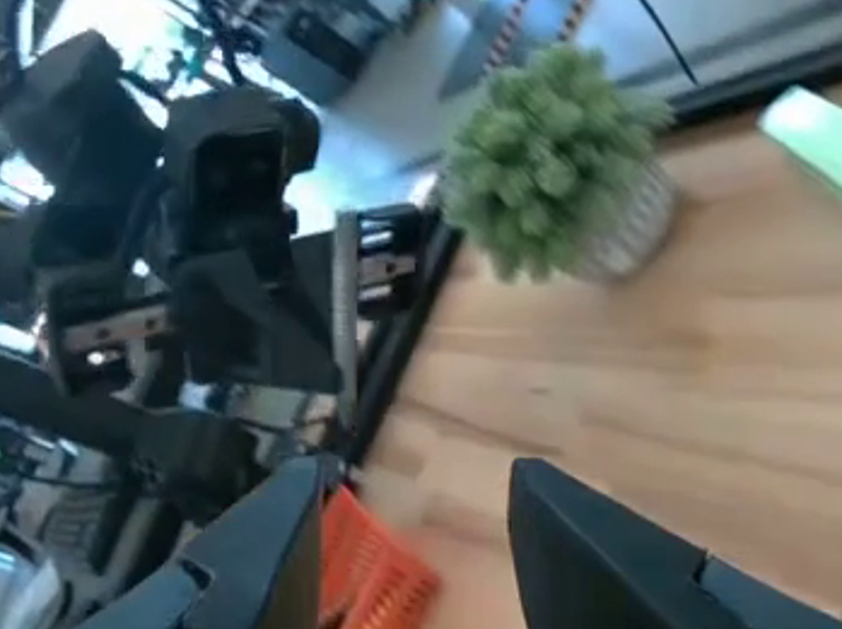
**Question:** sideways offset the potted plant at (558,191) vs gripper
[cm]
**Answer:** Right 10.7 centimetres

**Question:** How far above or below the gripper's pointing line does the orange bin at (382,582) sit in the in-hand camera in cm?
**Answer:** Down 27.2 centimetres

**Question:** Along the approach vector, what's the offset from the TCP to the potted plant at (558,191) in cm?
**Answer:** 35.9 centimetres

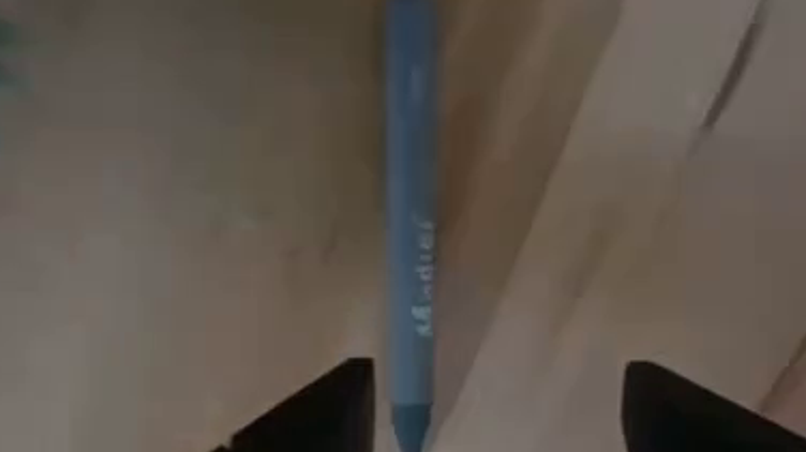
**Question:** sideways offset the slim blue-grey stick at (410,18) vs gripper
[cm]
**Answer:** Left 1.7 centimetres

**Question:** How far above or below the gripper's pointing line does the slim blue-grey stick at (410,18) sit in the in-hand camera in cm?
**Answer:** Up 5.7 centimetres

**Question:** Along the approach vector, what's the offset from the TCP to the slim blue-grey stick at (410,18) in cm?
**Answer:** 2.6 centimetres

